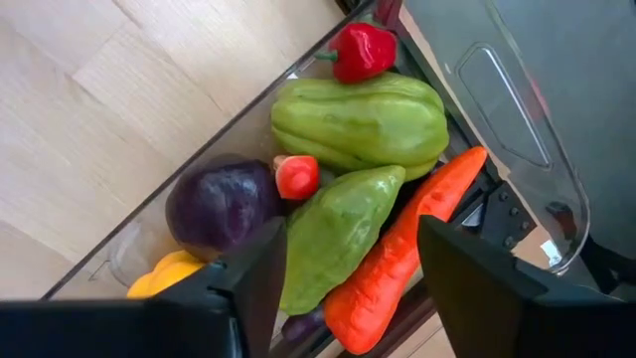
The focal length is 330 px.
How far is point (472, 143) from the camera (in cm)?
23.6
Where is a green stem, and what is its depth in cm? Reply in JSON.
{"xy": [330, 55], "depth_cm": 18.0}
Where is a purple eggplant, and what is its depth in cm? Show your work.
Position in the image: (224, 199)
Edge pixels: (171, 232), (273, 178)
Size in pixels = √((273 − 171)² + (232 − 178)²) = 115 px
True size ≈ 6.3 cm
Depth = focal length × true size / size in pixels = 330 × 6.3 / 115 = 18.1 cm
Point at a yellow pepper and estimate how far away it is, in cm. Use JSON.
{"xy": [177, 265], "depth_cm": 19.0}
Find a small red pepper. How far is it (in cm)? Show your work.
Position in the image: (363, 48)
Edge pixels: (336, 77), (385, 30)
Size in pixels = √((385 − 336)² + (77 − 30)²) = 68 px
True size ≈ 3.5 cm
Depth = focal length × true size / size in pixels = 330 × 3.5 / 68 = 17.0 cm
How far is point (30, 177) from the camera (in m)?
0.191
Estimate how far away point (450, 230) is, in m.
0.092
